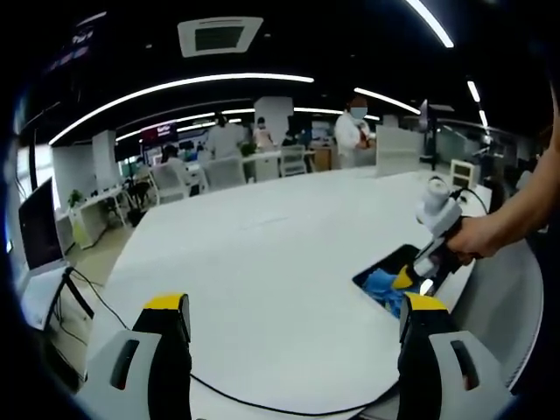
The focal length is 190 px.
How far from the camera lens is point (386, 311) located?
26.6 centimetres

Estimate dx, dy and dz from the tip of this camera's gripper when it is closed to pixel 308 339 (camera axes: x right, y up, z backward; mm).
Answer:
(31, -149, -117)

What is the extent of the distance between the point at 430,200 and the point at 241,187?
110.0 centimetres

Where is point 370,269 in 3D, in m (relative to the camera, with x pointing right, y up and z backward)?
(0.179, -0.127, -0.372)

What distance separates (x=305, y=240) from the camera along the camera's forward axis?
1.732 ft

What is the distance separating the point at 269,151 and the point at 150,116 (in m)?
4.283

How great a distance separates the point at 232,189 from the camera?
1154mm

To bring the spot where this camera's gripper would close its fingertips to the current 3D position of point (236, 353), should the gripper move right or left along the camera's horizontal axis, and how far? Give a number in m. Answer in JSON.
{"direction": "left", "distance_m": 0.081}

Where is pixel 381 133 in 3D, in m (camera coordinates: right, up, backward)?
(0.623, 0.545, -1.077)

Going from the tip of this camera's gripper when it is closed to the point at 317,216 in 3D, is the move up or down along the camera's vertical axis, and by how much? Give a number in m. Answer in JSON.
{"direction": "up", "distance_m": 0.038}

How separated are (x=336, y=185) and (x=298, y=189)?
0.760 ft

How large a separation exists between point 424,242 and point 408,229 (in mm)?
90

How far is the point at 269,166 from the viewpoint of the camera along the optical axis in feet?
10.167

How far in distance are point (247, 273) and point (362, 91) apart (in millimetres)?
5620

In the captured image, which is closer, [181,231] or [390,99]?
[181,231]

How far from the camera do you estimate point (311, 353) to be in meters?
0.218

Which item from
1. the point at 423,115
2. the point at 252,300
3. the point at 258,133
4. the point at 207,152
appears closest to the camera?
the point at 252,300

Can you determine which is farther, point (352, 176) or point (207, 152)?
point (207, 152)

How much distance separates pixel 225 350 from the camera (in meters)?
0.222

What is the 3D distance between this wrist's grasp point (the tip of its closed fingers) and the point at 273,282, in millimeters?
271

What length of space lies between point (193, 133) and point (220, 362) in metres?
6.093

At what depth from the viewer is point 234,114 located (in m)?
5.078

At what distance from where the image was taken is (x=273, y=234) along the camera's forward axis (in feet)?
1.889

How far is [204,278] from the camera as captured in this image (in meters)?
0.388

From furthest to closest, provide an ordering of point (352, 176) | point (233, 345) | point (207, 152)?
point (207, 152) → point (352, 176) → point (233, 345)

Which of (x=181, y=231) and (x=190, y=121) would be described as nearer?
(x=181, y=231)

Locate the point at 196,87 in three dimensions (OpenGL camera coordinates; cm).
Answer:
(-264.9, 353.2, -384.8)
